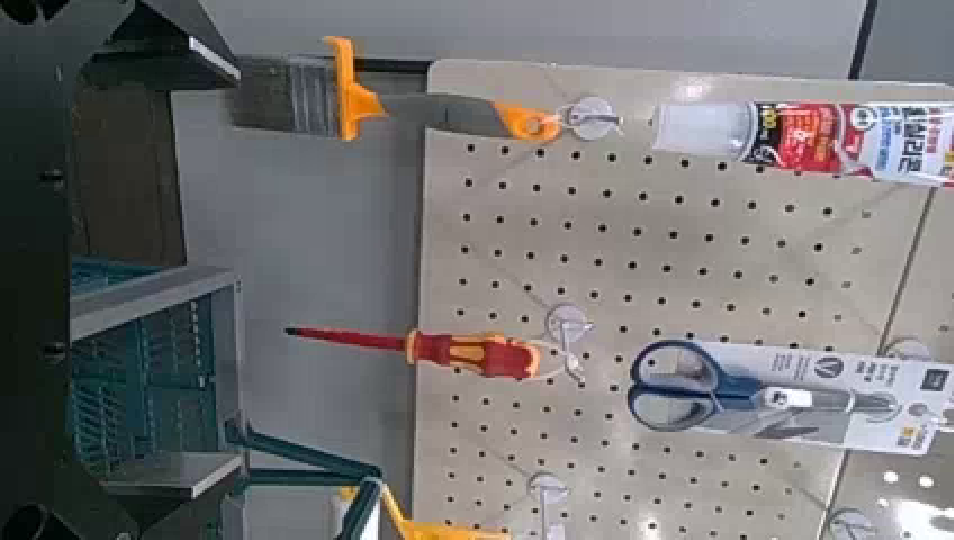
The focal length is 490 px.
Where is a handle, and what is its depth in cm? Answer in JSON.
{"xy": [455, 113], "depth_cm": 33.5}
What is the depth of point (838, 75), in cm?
40.2
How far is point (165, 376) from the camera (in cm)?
36.9
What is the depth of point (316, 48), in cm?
43.6
